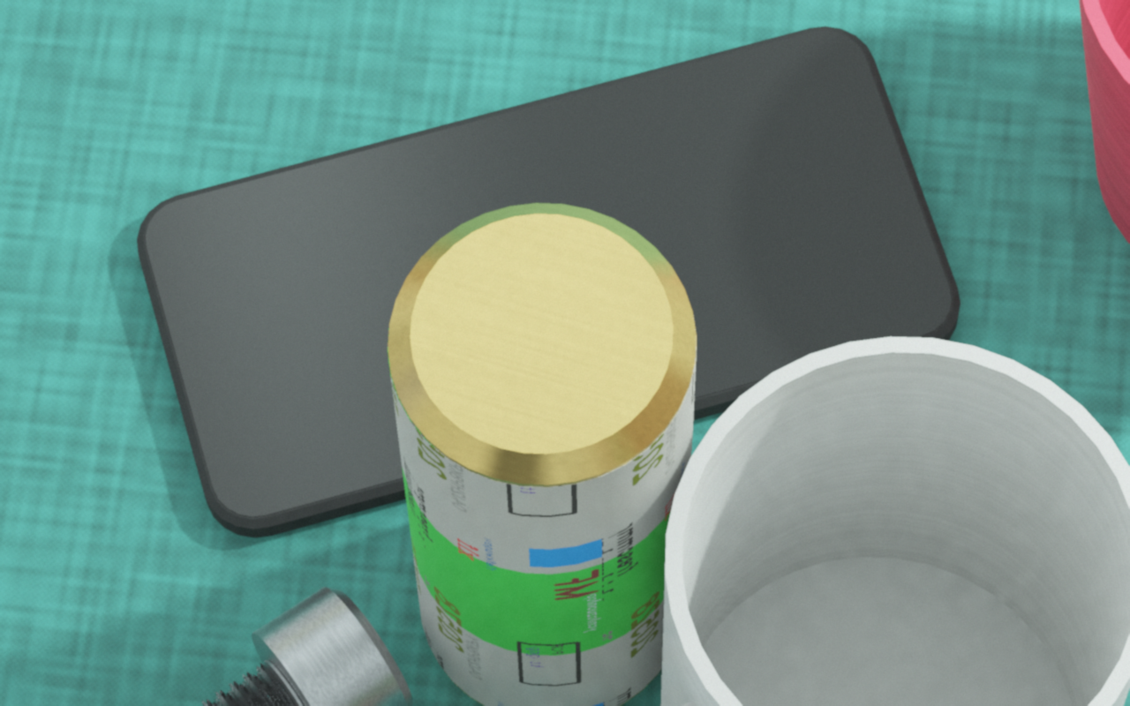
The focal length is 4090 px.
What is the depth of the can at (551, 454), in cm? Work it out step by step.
Physical size: about 5.1 cm
Opposite edges: (401, 454), (691, 454)
Size in pixels = 691 - 401 = 290 px
Distance from the camera = focal length * physical size / size in pixels = 4090 * 5.1 / 290 = 71.9 cm
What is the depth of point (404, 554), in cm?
82.5
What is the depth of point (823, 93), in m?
0.857
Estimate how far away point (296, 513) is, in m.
0.821
